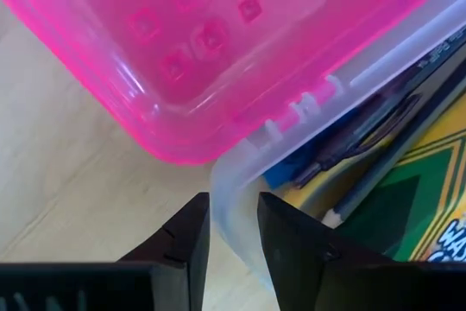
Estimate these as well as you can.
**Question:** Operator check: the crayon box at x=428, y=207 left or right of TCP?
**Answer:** Right.

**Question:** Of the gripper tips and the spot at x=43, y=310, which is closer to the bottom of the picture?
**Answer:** The spot at x=43, y=310.

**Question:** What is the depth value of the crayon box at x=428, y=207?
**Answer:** Approximately 9.6 cm.

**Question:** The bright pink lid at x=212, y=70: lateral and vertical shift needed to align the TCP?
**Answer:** 0.8 cm to the left, then 5.1 cm up.

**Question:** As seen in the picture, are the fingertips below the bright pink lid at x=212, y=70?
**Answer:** Yes.

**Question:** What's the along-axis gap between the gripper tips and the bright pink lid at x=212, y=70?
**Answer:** Approximately 1.4 cm.

